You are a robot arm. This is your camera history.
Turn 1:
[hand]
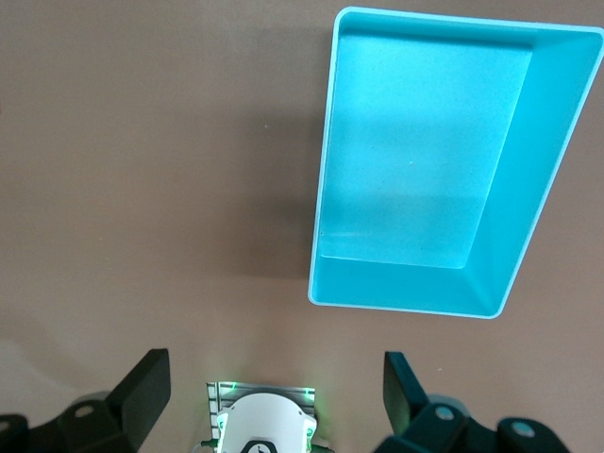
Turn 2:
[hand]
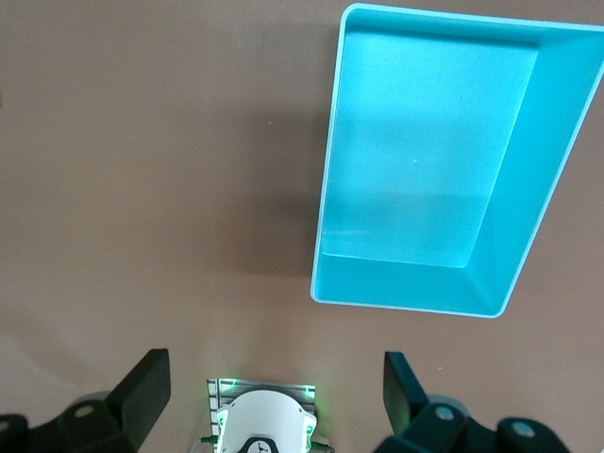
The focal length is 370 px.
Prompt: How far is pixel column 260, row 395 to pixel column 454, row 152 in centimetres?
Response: It comes to 51.0 centimetres.

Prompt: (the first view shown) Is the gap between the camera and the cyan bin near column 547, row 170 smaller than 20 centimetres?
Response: no

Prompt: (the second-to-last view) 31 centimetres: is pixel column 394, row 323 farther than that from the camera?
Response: yes

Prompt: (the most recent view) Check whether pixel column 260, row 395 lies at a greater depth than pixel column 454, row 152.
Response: yes

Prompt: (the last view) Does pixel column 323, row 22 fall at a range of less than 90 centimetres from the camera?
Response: yes

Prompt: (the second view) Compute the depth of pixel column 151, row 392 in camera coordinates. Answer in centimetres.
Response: Depth: 13.2 centimetres.

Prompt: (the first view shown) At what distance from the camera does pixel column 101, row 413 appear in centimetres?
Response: 10.6 centimetres from the camera.

